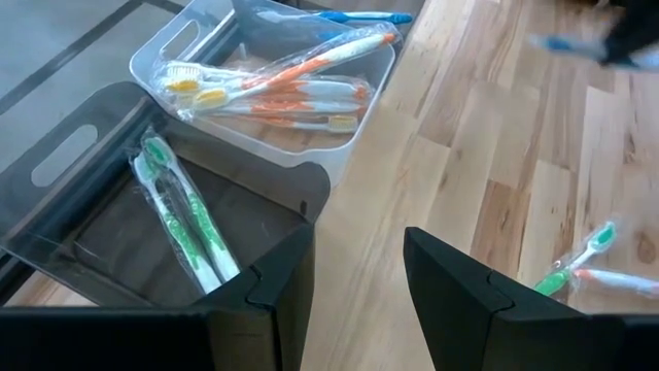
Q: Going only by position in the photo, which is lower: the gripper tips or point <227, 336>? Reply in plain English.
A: In the photo, point <227, 336> appears lower than the gripper tips.
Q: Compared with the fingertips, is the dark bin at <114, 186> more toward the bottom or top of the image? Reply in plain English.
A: The dark bin at <114, 186> is nearer the top of the image than the fingertips.
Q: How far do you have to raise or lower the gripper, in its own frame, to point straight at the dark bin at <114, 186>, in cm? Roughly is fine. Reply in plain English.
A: It's 4cm down in the gripper's frame.
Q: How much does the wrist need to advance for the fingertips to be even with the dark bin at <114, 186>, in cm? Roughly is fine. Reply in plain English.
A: It's 18cm.
